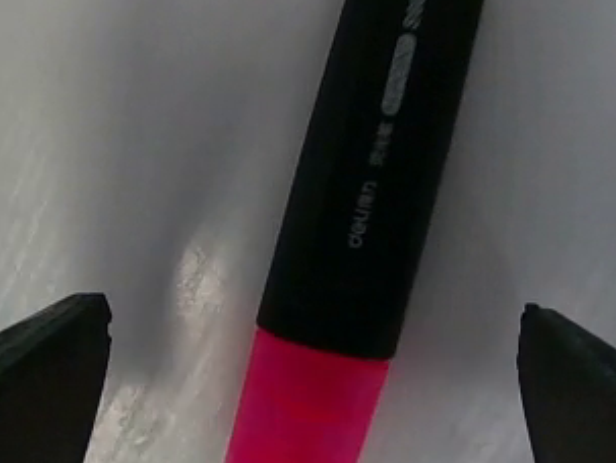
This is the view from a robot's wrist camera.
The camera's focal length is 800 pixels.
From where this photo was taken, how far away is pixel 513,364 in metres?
About 0.160 meters.
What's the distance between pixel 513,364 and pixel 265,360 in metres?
0.051 meters
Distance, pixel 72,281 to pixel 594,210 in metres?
My estimate is 0.103 meters.
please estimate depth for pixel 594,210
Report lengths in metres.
0.153 meters or so.
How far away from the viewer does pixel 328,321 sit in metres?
The camera is 0.142 meters from pixel 328,321.
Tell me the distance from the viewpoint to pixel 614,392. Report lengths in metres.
About 0.096 meters from the camera.
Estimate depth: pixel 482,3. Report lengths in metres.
Depth: 0.144 meters.
